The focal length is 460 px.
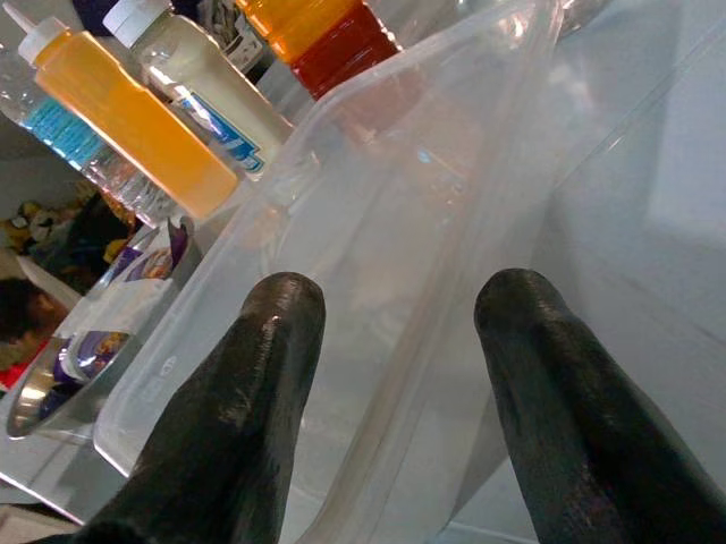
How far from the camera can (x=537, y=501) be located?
0.239ft

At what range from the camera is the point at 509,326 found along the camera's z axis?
83 mm

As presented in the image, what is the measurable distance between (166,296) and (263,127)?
0.130 metres

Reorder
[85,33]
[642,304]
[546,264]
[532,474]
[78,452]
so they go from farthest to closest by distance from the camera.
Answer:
[85,33] > [78,452] > [546,264] > [642,304] > [532,474]

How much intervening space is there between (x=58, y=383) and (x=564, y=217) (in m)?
0.352

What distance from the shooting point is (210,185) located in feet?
1.267

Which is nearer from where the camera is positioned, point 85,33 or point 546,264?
point 546,264

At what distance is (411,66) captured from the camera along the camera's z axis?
214 mm

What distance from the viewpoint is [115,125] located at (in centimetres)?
34.0

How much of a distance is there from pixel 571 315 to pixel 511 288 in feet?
0.044

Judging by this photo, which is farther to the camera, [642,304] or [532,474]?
[642,304]

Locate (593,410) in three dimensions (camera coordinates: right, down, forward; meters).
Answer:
(0.030, 0.019, 0.060)

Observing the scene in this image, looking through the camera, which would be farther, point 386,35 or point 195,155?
point 195,155

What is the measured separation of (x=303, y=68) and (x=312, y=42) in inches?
0.54

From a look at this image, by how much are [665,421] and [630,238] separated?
64mm

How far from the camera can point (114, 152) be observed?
41.0 centimetres

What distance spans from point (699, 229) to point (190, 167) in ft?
1.171

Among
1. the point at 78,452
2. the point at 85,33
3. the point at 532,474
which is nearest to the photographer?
the point at 532,474

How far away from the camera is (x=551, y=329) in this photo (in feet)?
0.253

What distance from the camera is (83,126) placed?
0.395m

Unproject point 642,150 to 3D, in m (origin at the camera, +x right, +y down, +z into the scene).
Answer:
(0.079, -0.033, 0.130)

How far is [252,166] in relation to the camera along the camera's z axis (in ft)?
1.062

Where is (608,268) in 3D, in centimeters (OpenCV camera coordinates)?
(6.0, 0.0, 11.2)
